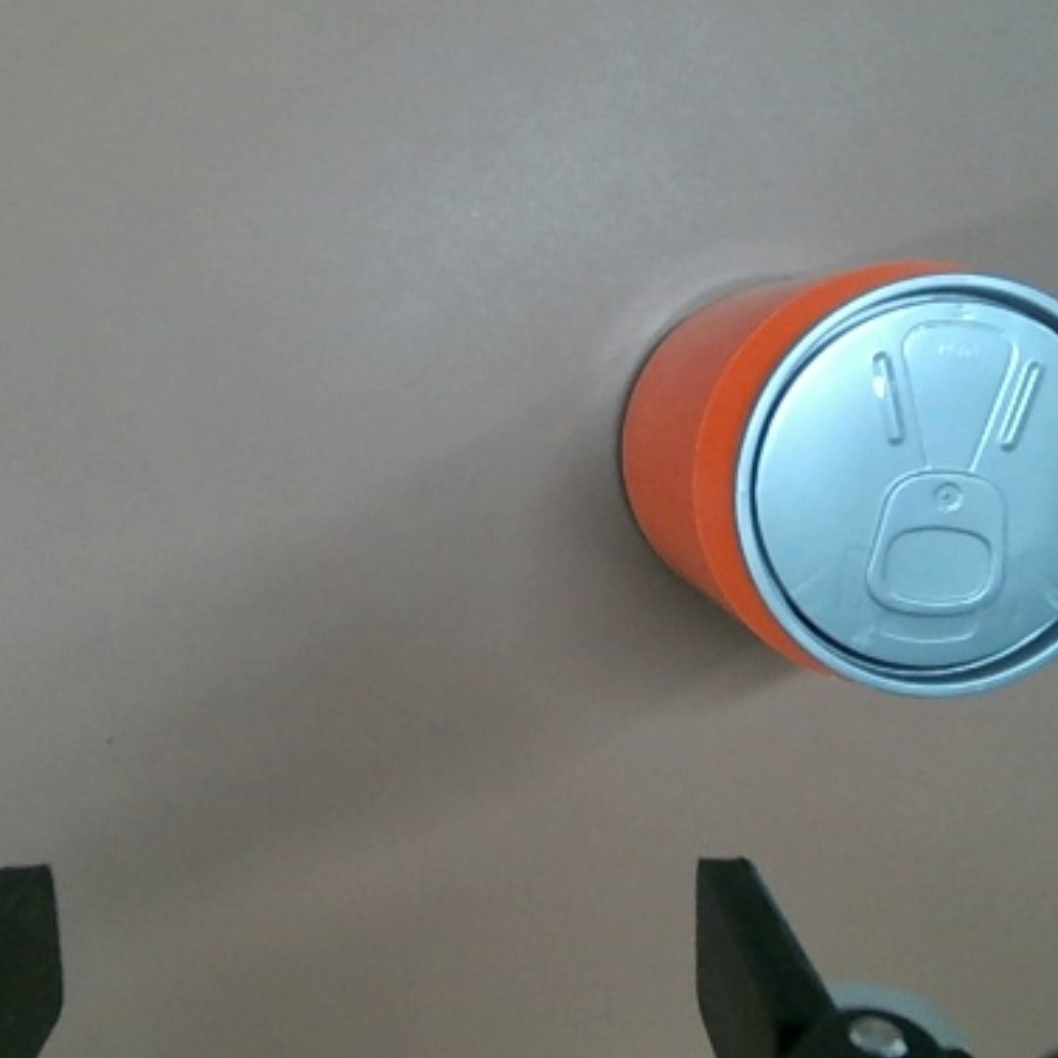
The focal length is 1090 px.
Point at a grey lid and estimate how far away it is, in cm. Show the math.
Position in the image: (944, 464)
Edges: (942, 276), (942, 694)
Apparent size = 694 - 276 = 418 px
Actual size ≈ 16.5 cm
Depth = focal length × actual size / apparent size = 1090 × 16.5 / 418 = 43.0 cm
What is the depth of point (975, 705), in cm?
64.1
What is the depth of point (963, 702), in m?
0.64
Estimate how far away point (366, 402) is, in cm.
61.3
